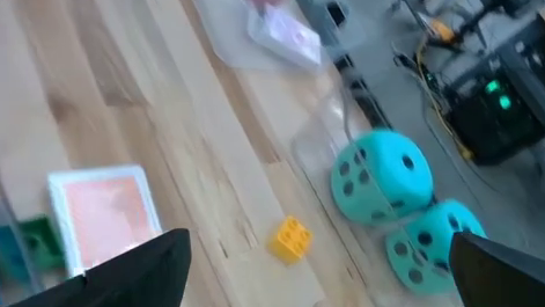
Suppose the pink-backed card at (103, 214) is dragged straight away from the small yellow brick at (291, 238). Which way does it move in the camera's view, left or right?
left
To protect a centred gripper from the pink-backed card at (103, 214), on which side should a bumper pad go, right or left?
left
